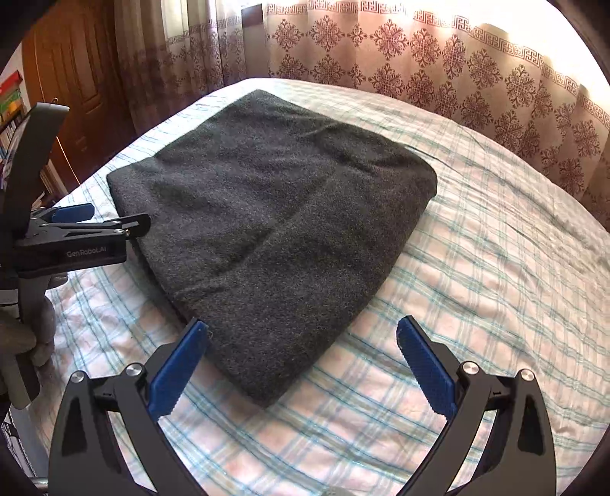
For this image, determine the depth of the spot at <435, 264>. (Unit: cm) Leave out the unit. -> 18.8
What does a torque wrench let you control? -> How tightly a bolt is turned
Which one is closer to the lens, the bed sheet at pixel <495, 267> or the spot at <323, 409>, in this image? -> spot at <323, 409>
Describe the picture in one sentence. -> A folded dark grey cloth lies on a bed with a plaid sheet, with black grippers with blue pads around it and patterned curtains behind.
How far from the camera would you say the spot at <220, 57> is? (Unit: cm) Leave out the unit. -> 75.2
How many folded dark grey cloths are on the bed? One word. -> One
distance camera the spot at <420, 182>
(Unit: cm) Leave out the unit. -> 18.9
